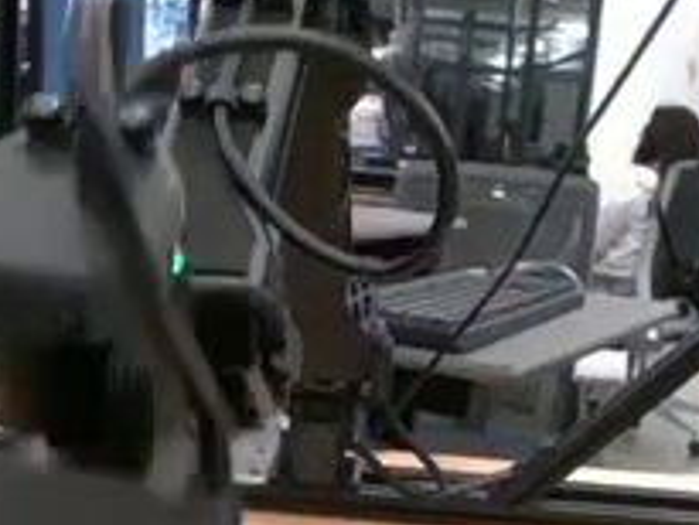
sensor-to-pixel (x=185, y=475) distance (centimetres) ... 24.0
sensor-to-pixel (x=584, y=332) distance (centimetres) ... 123.5
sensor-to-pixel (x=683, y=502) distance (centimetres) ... 80.9
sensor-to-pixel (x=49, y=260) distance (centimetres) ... 24.7
